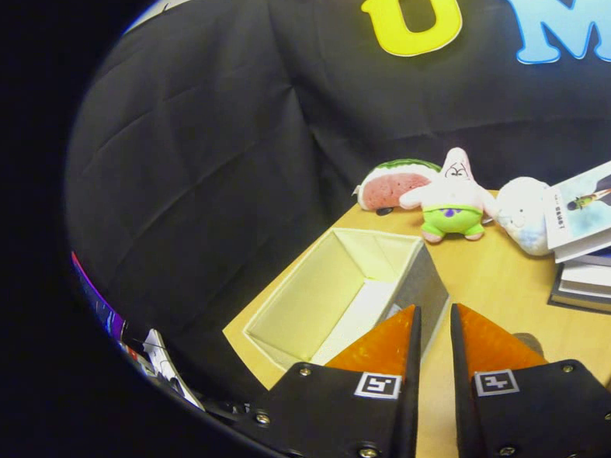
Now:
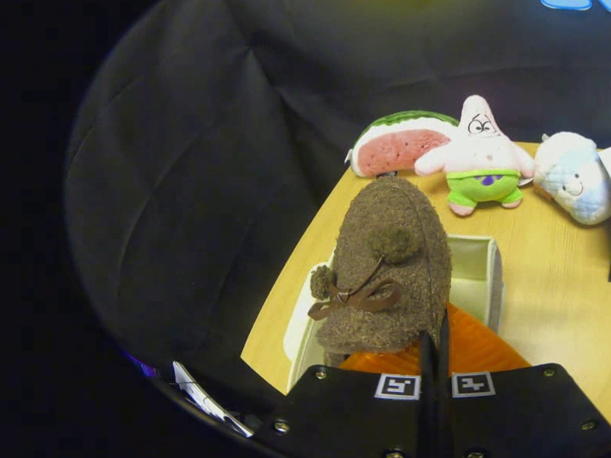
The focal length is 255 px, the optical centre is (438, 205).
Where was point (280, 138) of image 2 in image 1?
[307, 170]
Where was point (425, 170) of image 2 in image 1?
[406, 204]
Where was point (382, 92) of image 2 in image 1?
[392, 142]
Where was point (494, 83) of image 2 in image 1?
[480, 138]
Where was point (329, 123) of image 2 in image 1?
[349, 165]
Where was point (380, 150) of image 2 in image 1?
[378, 188]
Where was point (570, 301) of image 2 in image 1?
[503, 318]
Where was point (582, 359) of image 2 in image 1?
hidden
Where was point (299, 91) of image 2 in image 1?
[328, 132]
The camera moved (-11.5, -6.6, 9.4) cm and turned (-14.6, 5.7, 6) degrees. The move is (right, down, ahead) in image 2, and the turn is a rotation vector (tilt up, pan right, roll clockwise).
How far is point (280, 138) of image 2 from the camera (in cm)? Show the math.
In image 1: (307, 170)
Lens distortion: too large to triangulate
Depth ≈ 80.6 cm
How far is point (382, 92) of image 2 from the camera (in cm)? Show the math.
In image 1: (392, 142)
Lens distortion: too large to triangulate
Depth ≈ 64.6 cm
